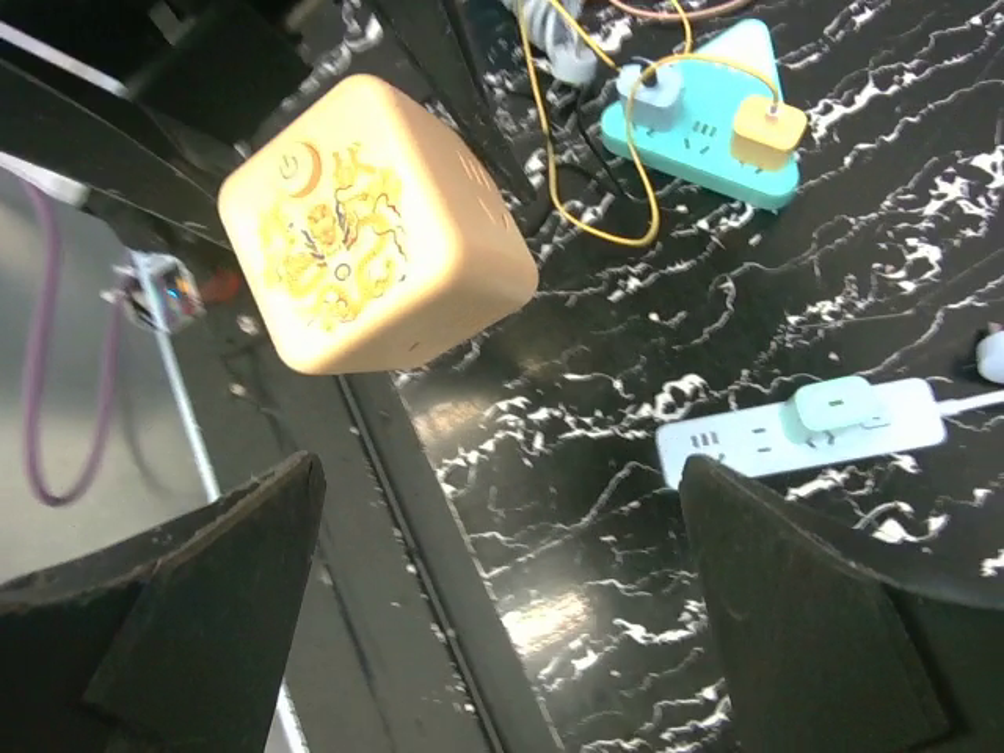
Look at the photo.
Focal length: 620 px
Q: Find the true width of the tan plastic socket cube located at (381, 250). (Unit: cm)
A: 6.8 centimetres
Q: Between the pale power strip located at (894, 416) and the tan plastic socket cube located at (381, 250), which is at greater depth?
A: The pale power strip
